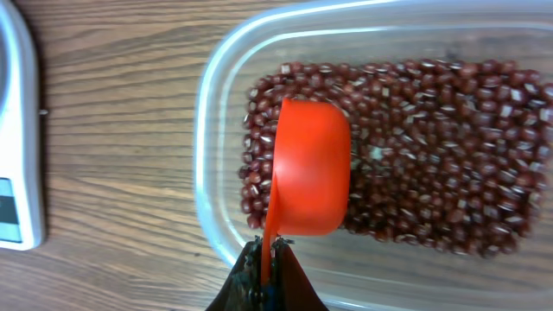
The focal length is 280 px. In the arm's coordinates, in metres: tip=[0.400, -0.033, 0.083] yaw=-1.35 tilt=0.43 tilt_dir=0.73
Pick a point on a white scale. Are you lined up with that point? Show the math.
White scale: pixel (22, 217)
Going straight down, the gripper lands at: (283, 240)
Error right in the picture ≈ -0.226 m
Error up in the picture ≈ -0.024 m, ignoring height (the point only appears above the landing spot because of the viewpoint)
Picture right, in the arm's axes = (cos(yaw), sin(yaw)) = (cos(-1.35), sin(-1.35)) = (0.219, -0.976)
Picture up, in the arm's axes = (-sin(yaw), cos(yaw)) = (0.976, 0.219)
Move = error right × picture right + error up × picture up = -0.226 × (0.219, -0.976) + (-0.024) × (0.976, 0.219) = (-0.073, 0.215) m
New position = tip + move = (0.400, -0.033) + (-0.073, 0.215) = (0.327, 0.182) m
Distance to move = √((-0.073)² + 0.215²) = 0.227 m
Lined up (within 0.02 m)? 0.227 ≥ 0.02, so no
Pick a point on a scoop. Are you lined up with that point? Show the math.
Scoop: pixel (309, 186)
Going straight down, the gripper lands at: (283, 240)
Error right in the picture ≈ 0.010 m
Error up in the picture ≈ 0.023 m
Picture right, in the arm's axes = (cos(yaw), sin(yaw)) = (cos(-1.35), sin(-1.35)) = (0.219, -0.976)
Picture up, in the arm's axes = (-sin(yaw), cos(yaw)) = (0.976, 0.219)
Move = error right × picture right + error up × picture up = 0.010 × (0.219, -0.976) + 0.023 × (0.976, 0.219) = (0.025, -0.005) m
New position = tip + move = (0.400, -0.033) + (0.025, -0.005) = (0.425, -0.038) m
Distance to move = √(0.025² + (-0.005)²) = 0.025 m
Lined up (within 0.02 m)? 0.025 ≥ 0.02, so no
